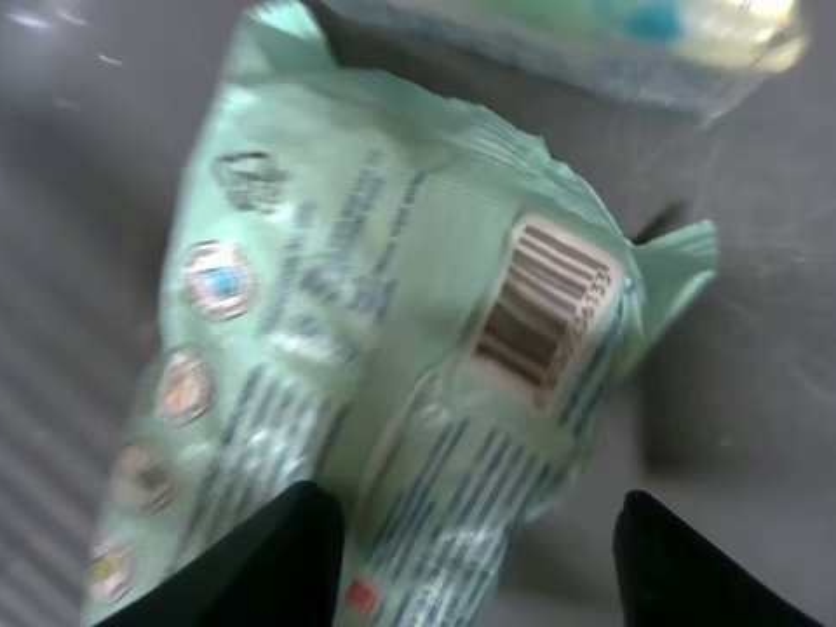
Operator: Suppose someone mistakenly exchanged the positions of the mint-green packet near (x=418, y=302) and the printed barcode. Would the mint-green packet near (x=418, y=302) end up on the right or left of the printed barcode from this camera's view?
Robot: right
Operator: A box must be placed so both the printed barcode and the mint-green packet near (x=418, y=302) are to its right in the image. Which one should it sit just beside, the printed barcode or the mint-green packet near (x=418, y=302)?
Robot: the mint-green packet
